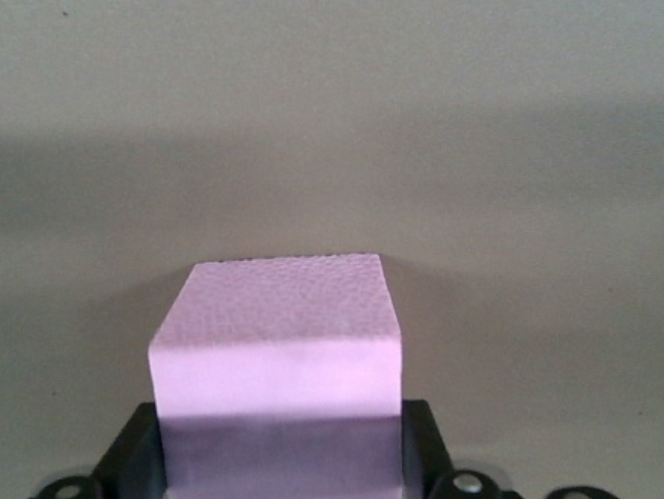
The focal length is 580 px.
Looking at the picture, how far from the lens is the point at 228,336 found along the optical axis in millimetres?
137

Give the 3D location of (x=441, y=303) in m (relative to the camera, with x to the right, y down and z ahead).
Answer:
(0.036, 0.018, 0.196)

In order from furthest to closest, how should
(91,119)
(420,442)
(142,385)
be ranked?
1. (142,385)
2. (91,119)
3. (420,442)

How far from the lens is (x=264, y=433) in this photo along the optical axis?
140 millimetres

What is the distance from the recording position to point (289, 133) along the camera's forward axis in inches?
6.84

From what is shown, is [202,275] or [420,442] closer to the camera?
[420,442]

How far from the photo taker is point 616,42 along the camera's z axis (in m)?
0.167

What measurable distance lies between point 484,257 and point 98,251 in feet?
0.408

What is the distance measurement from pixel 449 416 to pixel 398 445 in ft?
0.241

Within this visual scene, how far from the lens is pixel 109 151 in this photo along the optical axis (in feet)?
0.573

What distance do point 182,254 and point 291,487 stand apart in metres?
0.080

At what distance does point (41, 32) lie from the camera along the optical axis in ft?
0.533

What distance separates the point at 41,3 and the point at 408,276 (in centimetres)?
13.8

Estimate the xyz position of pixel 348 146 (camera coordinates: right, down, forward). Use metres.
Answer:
(0.005, -0.031, 0.175)

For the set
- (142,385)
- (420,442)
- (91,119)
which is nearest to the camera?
(420,442)

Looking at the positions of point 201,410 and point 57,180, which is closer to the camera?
point 201,410

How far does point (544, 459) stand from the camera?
21.5 cm

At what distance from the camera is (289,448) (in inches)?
5.55

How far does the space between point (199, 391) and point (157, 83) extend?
0.294 feet

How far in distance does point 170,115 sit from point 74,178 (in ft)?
0.121

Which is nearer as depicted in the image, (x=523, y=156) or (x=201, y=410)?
(x=201, y=410)

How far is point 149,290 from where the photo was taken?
191 millimetres

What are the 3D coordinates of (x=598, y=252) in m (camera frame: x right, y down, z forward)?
(0.087, 0.001, 0.192)
